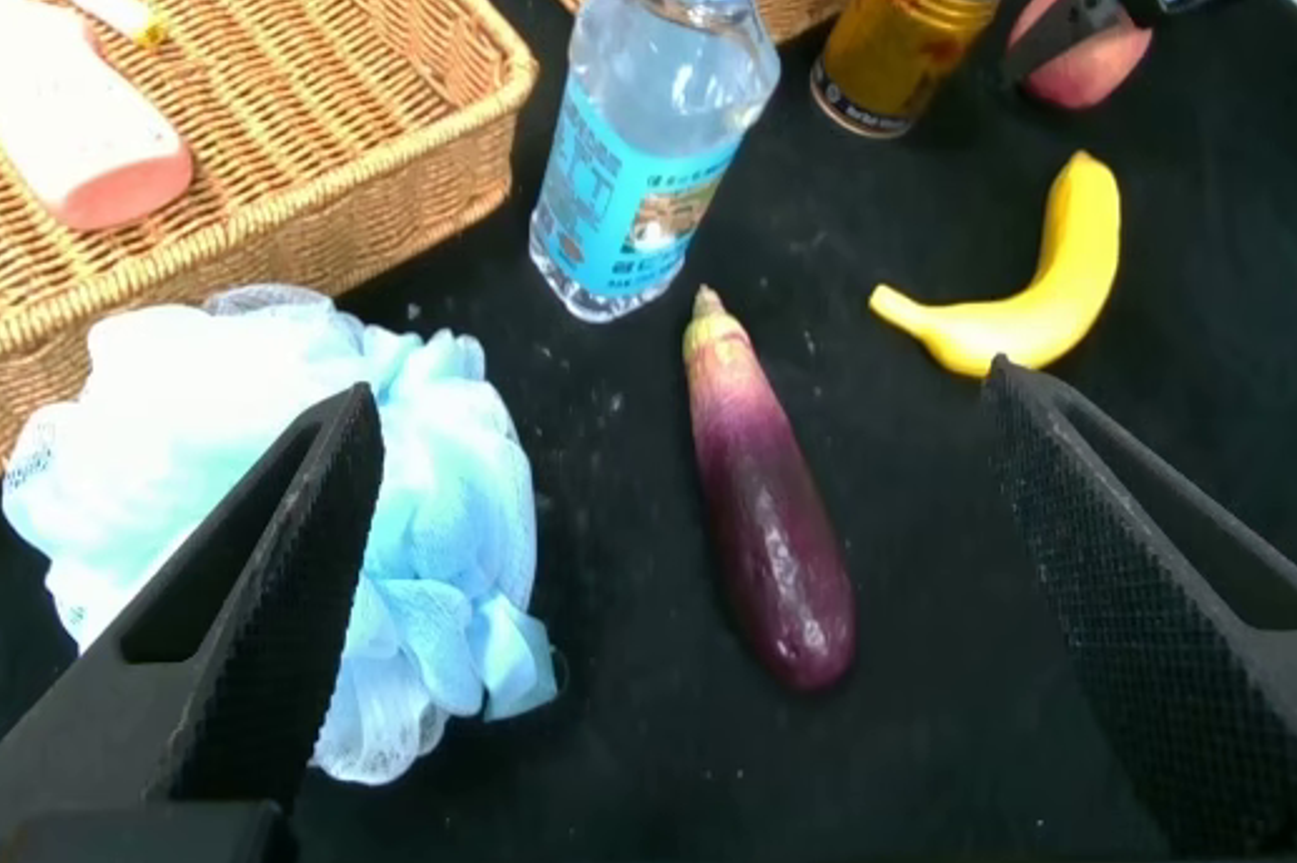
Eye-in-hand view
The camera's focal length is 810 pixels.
**Was the camera aimed too far right to have the banana centred?**
no

**If a waterline drawn on the image rose steadily from its bottom edge, which of the eggplant or the banana would it reach first?**
the eggplant

**Filling the blank in 'the eggplant is to the ___ of the banana', which word makes it false, right or left?**
right

**If the items were listed from top to bottom as they appear in the image, would the banana come before the eggplant?**
yes

